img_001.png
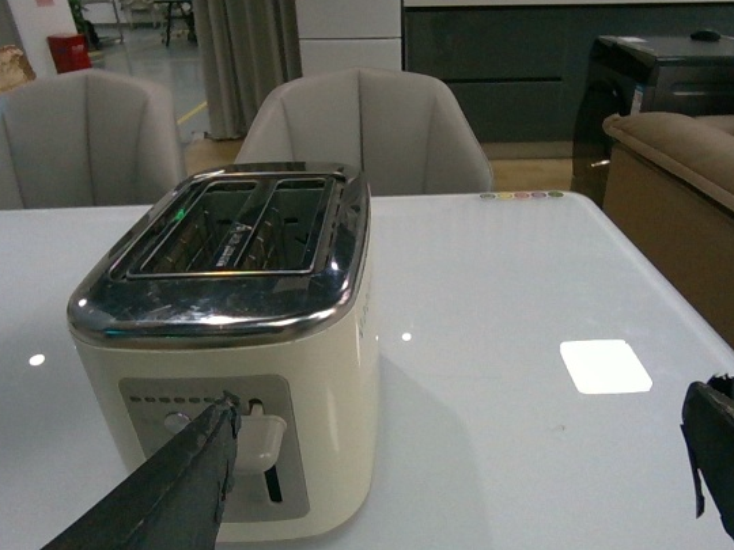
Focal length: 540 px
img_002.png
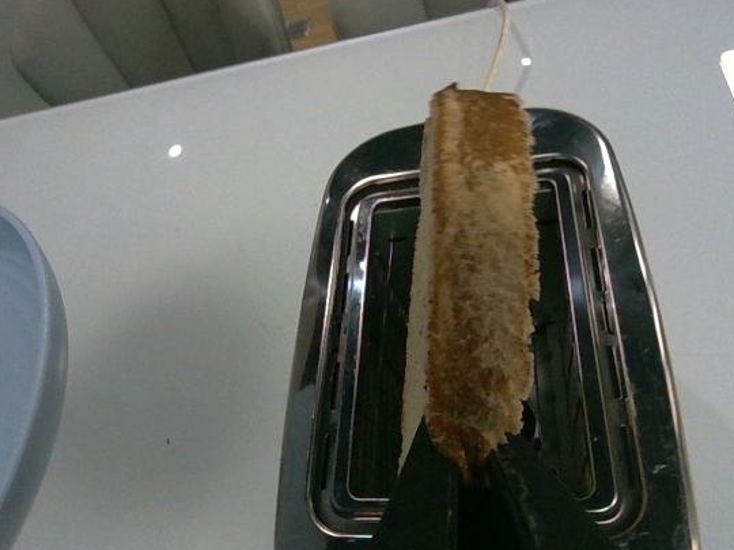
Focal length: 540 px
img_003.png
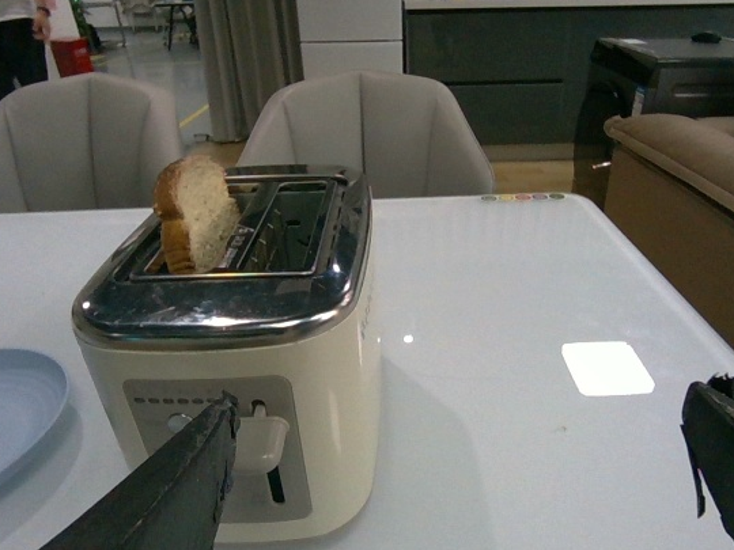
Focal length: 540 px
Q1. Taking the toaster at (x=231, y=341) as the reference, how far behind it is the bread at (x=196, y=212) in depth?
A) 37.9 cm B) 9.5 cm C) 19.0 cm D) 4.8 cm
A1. B) 9.5 cm

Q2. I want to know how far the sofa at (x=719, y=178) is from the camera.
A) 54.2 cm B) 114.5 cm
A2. B) 114.5 cm

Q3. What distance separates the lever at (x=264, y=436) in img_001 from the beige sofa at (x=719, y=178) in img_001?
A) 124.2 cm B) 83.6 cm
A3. A) 124.2 cm

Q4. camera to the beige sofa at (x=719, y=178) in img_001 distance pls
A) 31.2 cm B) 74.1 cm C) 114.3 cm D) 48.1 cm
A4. C) 114.3 cm

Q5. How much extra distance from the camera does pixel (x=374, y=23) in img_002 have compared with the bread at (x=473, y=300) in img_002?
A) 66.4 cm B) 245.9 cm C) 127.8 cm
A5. A) 66.4 cm

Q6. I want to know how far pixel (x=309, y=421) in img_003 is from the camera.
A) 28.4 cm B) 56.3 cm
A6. A) 28.4 cm

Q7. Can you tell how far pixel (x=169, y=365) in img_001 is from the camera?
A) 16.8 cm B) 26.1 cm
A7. B) 26.1 cm

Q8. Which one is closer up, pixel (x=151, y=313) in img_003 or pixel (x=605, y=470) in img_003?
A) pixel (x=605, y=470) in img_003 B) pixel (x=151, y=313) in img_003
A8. B) pixel (x=151, y=313) in img_003

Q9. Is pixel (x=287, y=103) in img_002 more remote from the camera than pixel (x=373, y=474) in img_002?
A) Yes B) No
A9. A) Yes

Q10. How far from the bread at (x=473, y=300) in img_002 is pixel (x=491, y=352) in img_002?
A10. 0.9 cm

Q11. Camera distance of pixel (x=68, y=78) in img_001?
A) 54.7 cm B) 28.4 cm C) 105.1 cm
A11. C) 105.1 cm

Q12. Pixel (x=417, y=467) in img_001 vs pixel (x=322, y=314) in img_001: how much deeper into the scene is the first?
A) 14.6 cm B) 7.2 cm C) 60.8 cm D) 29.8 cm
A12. A) 14.6 cm

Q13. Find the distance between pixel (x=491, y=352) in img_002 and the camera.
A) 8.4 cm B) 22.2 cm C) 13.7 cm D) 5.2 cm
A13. A) 8.4 cm

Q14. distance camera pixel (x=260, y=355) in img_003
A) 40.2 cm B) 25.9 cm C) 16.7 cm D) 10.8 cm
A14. B) 25.9 cm

